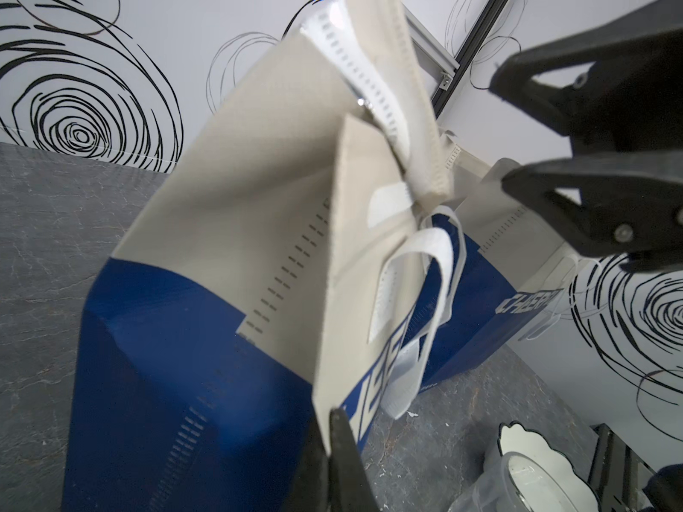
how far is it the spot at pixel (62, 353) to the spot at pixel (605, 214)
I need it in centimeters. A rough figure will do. About 38 centimeters apart.
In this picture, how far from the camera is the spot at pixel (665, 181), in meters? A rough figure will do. The depth is 0.10 meters.
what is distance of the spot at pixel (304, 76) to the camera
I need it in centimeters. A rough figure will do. I'd estimate 7 centimeters.
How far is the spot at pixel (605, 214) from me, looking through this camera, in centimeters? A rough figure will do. About 14 centimeters from the camera.
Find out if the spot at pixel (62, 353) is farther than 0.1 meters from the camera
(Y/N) Y
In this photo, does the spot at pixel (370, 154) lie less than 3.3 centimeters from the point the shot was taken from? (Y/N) N
